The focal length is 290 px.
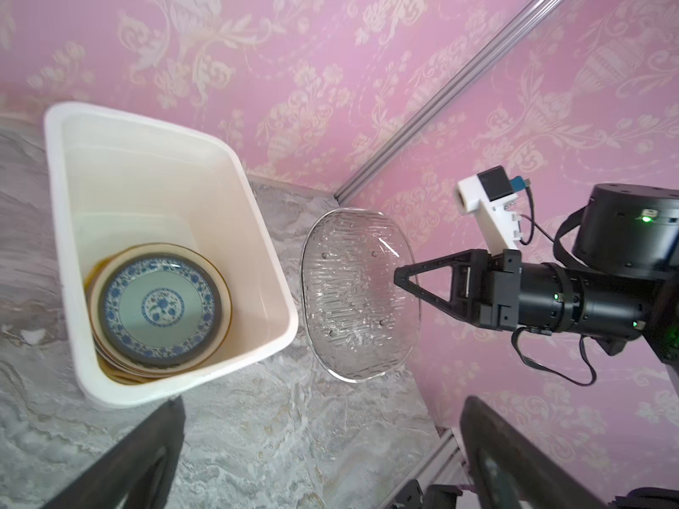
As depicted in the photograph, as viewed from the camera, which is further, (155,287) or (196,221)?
(196,221)

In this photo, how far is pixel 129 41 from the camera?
413 millimetres

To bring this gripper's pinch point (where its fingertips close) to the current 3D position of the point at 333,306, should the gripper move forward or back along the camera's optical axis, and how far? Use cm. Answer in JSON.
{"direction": "forward", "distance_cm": 15.8}

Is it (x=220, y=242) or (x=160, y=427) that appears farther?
(x=220, y=242)

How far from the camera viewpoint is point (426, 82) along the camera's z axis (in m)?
0.740

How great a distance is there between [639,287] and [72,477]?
0.580m

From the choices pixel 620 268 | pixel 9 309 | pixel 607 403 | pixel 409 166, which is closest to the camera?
pixel 620 268

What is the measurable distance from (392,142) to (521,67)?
0.337 metres

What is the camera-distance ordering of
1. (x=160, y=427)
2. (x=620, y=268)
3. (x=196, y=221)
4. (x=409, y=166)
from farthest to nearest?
(x=409, y=166)
(x=196, y=221)
(x=620, y=268)
(x=160, y=427)

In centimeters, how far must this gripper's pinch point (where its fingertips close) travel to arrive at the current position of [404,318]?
21.9

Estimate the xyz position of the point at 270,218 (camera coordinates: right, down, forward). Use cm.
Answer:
(-17.7, -8.5, 71.0)

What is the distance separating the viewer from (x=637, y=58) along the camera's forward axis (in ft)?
1.866

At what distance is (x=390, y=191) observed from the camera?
0.916 m

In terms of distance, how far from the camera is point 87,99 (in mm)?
452

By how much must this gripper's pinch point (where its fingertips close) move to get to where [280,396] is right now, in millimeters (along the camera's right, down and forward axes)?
(-99, 186, 411)

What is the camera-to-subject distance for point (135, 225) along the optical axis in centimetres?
46.7

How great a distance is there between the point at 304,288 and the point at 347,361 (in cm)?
7.5

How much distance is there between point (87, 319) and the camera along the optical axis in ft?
0.749

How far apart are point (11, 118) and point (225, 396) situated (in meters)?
0.531

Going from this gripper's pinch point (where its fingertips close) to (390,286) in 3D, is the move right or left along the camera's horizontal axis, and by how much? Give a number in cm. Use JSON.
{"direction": "right", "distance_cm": 5.9}

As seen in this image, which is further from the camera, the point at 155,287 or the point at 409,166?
the point at 409,166

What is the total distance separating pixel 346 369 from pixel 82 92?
580 millimetres

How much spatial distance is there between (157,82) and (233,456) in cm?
58.3

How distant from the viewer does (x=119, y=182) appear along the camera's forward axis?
1.355ft

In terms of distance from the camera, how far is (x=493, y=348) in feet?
2.384

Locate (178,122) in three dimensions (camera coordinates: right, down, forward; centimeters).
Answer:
(-32.5, -24.8, 55.3)

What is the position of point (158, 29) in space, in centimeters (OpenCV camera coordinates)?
(-27.8, -32.3, 41.7)
